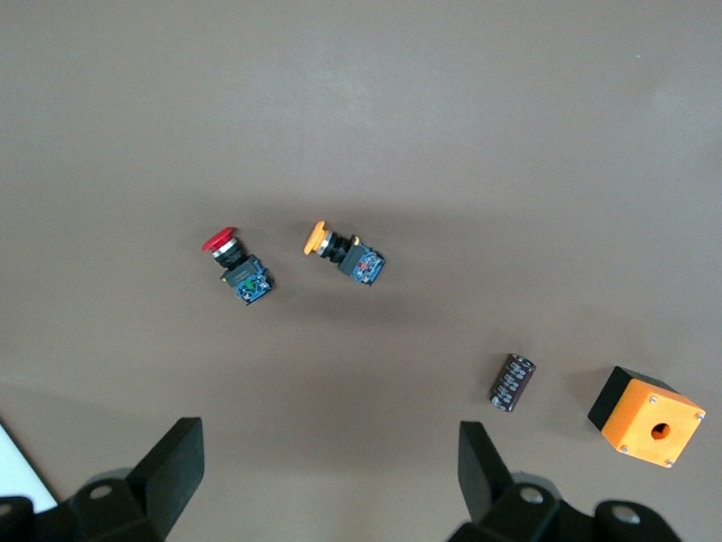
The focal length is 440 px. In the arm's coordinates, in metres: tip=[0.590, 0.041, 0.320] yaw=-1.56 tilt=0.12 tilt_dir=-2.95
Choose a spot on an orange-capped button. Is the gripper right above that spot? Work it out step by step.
Orange-capped button: pixel (345, 254)
Going straight down, the gripper lands at: (344, 264)
Error right in the image ~ 0.002 m
Error up in the image ~ 0.011 m
Image right, in the arm's axes = (cos(yaw), sin(yaw)) = (cos(-1.56), sin(-1.56)) = (0.011, -1.000)
Image up, in the arm's axes = (-sin(yaw), cos(yaw)) = (1.000, 0.011)
Move = error right * image right + error up * image up = 0.002 * (0.011, -1.000) + 0.011 * (1.000, 0.011) = (0.011, -0.002) m
Goal = tip + move = (0.590, 0.041) + (0.011, -0.002) = (0.601, 0.039) m
Distance to move = sqrt(0.011**2 + (-0.002)**2) = 0.011 m
Lined up (within 0.02 m)? 0.011 < 0.02, so yes
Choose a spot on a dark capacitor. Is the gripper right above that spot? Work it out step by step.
Dark capacitor: pixel (513, 382)
Going straight down, the gripper lands at: (344, 264)
Error right in the image ~ 0.190 m
Error up in the image ~ -0.139 m
Image right, in the arm's axes = (cos(yaw), sin(yaw)) = (cos(-1.56), sin(-1.56)) = (0.011, -1.000)
Image up, in the arm's axes = (-sin(yaw), cos(yaw)) = (1.000, 0.011)
Move = error right * image right + error up * image up = 0.190 * (0.011, -1.000) + (-0.139) * (1.000, 0.011) = (-0.137, -0.192) m
Goal = tip + move = (0.590, 0.041) + (-0.137, -0.192) = (0.453, -0.151) m
Distance to move = sqrt((-0.137)**2 + (-0.192)**2) = 0.236 m
Lined up (within 0.02 m)? 0.236 >= 0.02, so no
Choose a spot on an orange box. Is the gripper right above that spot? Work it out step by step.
Orange box: pixel (645, 414)
Going straight down, the gripper lands at: (344, 264)
Error right in the image ~ 0.322 m
Error up in the image ~ -0.162 m
Image right, in the arm's axes = (cos(yaw), sin(yaw)) = (cos(-1.56), sin(-1.56)) = (0.011, -1.000)
Image up, in the arm's axes = (-sin(yaw), cos(yaw)) = (1.000, 0.011)
Move = error right * image right + error up * image up = 0.322 * (0.011, -1.000) + (-0.162) * (1.000, 0.011) = (-0.158, -0.324) m
Goal = tip + move = (0.590, 0.041) + (-0.158, -0.324) = (0.432, -0.283) m
Distance to move = sqrt((-0.158)**2 + (-0.324)**2) = 0.360 m
Lined up (within 0.02 m)? 0.360 >= 0.02, so no
